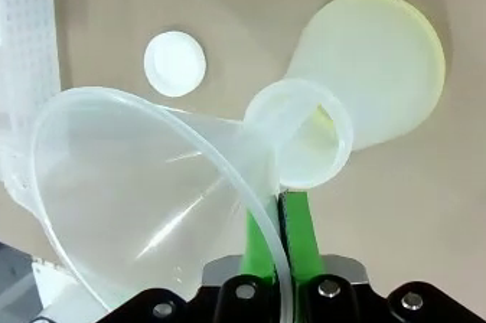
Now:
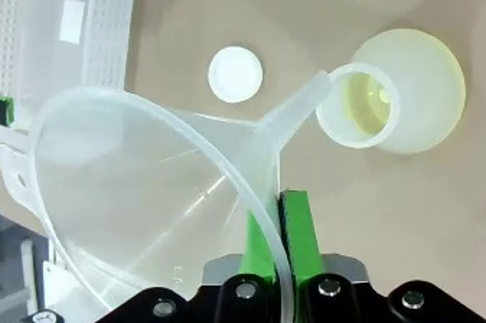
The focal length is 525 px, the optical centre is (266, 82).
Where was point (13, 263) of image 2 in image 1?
hidden
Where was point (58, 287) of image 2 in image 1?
[52, 287]
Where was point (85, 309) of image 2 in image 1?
[83, 308]
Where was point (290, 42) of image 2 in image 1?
[231, 19]
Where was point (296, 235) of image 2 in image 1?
on the gripper
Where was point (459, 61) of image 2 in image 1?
[434, 22]
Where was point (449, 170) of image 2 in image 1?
[435, 152]
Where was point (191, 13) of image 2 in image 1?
out of view
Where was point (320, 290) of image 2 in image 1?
on the gripper
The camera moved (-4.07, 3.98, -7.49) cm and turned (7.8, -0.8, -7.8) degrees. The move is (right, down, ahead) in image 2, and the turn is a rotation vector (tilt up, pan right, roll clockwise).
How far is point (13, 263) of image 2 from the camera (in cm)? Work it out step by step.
Same point in image 1: hidden, so can't triangulate
Depth by eye ≈ 200.0 cm
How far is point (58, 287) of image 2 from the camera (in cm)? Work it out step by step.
Same point in image 1: (52, 287)
Lens distortion: too large to triangulate
Depth by eye ≈ 80.4 cm
